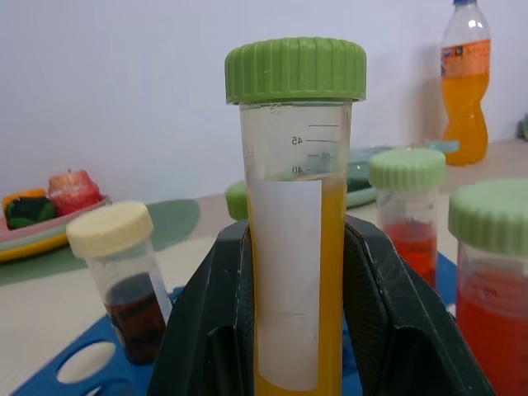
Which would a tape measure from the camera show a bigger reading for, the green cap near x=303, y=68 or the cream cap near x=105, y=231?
the cream cap
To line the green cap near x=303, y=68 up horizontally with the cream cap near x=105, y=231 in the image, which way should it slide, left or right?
left
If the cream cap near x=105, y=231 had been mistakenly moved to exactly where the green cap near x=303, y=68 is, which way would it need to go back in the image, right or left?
left
